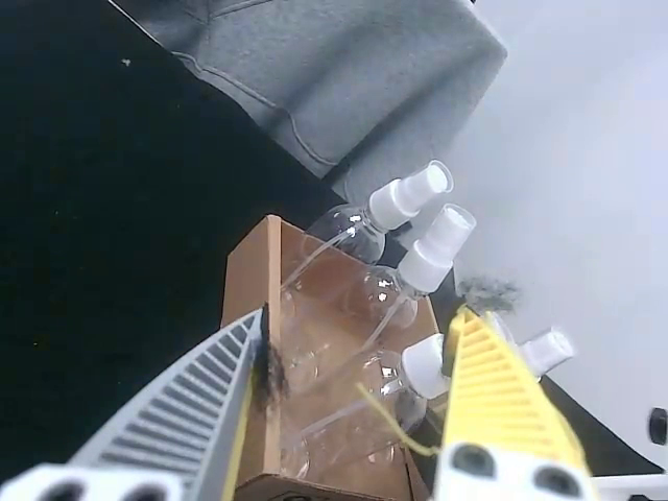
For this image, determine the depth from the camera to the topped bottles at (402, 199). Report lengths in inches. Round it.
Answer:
10
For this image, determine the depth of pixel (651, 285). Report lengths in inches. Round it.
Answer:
29
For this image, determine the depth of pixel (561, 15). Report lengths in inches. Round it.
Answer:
37
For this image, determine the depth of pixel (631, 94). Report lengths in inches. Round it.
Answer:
32
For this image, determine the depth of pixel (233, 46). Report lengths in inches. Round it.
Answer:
24
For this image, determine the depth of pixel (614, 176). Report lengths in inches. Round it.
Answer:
32
